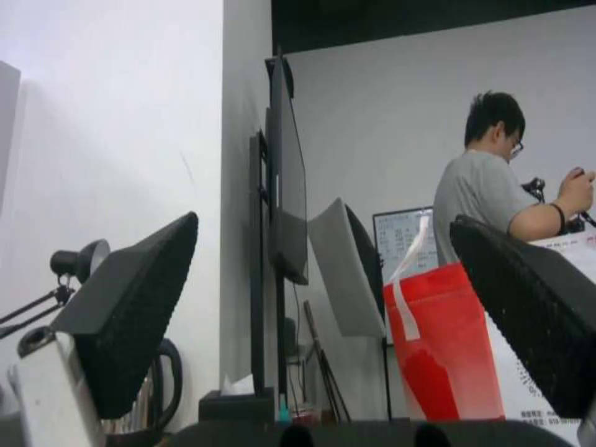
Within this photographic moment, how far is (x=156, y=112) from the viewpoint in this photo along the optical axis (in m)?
1.19

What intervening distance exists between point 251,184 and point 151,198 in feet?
1.23

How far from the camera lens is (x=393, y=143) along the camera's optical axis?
3394 millimetres

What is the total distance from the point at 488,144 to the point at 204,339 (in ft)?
4.28

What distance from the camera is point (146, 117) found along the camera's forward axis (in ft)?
3.90

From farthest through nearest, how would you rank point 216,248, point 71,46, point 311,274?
point 311,274
point 71,46
point 216,248

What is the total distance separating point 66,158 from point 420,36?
3697mm

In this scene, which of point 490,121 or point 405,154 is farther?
point 405,154

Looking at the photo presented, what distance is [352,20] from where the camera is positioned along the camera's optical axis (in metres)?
3.71

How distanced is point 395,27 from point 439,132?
3.778ft

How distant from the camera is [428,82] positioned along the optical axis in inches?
136.52

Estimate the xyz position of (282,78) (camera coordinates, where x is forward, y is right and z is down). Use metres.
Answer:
(1.100, -0.064, -0.400)

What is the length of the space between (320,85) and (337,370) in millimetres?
2477

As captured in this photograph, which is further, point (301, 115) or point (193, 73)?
point (301, 115)

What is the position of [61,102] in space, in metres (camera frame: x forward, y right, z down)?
(1.265, -1.007, -0.388)

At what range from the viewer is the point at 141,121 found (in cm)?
119.0

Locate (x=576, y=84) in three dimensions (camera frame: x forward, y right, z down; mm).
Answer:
(3168, 2911, -1111)

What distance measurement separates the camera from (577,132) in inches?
120.98

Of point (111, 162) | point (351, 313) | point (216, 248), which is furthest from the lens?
point (351, 313)

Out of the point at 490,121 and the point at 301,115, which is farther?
the point at 301,115

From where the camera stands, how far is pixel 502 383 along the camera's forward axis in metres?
0.34

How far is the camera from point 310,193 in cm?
346.5

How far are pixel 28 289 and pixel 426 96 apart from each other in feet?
11.84
